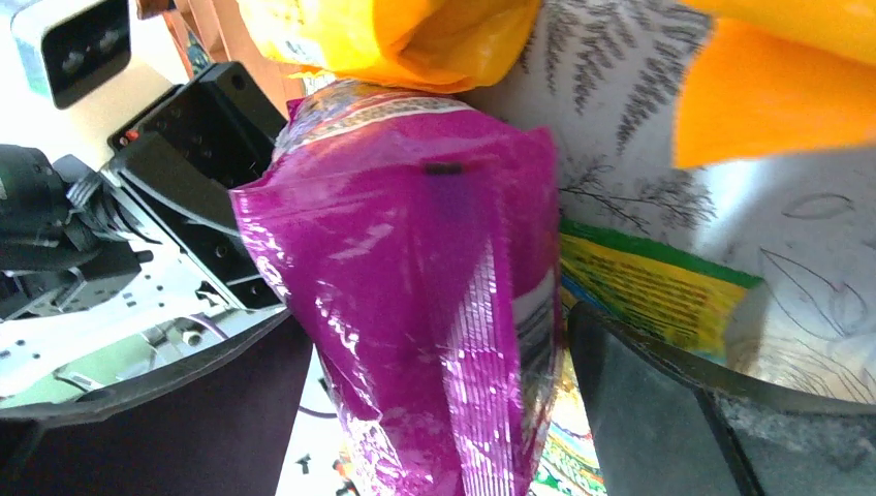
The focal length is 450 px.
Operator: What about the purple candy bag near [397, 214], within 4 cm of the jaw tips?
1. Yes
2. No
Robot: 2.
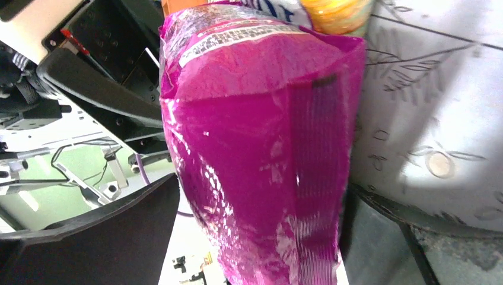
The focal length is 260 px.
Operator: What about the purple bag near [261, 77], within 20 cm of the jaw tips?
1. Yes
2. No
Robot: 1.
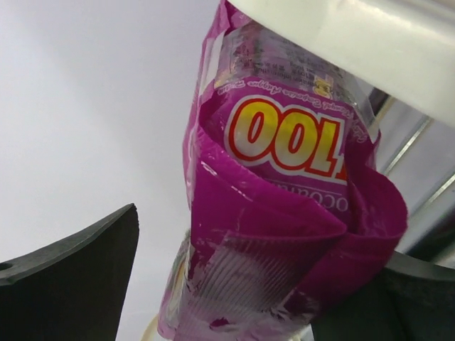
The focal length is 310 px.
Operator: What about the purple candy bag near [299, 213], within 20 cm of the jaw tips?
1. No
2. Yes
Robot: 2.
